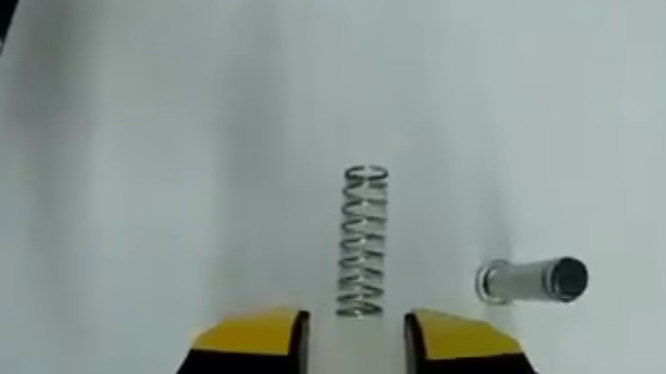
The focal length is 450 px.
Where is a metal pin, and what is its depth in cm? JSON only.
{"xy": [532, 278], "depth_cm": 10.1}
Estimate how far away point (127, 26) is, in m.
0.19
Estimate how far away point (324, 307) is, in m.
0.15
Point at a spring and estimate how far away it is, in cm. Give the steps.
Position in the image: (366, 238)
Edges: (358, 318), (366, 165)
Span in pixels = sqrt((366 - 358)^2 + (318 - 165)^2) = 153 px
Real span ≈ 5.6 cm
Distance from the camera = focal length * real span / span in pixels = 450 * 5.6 / 153 = 16.5 cm
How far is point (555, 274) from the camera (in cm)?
8.9
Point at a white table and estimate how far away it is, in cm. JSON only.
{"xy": [658, 32], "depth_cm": 18.9}
